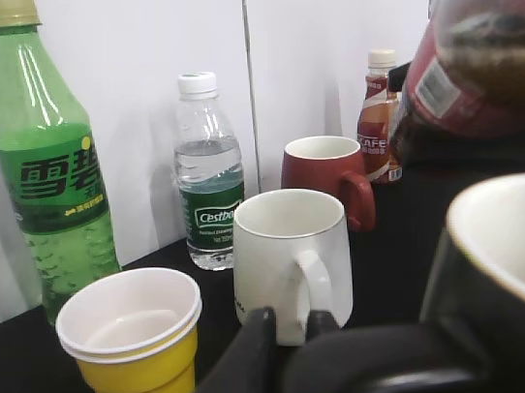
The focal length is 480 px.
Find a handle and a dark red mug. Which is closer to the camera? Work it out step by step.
Handle: at (386, 382), depth ≈ 7.0 cm
Dark red mug: at (327, 175), depth ≈ 45.3 cm
Compare the depths: 7.0 < 45.3
Closer to the camera: handle
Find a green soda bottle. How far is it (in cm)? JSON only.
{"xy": [46, 165], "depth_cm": 29.8}
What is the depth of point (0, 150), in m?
0.295
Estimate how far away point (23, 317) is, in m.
0.382
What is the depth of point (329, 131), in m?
0.655
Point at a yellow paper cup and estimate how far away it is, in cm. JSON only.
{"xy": [138, 357], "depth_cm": 22.4}
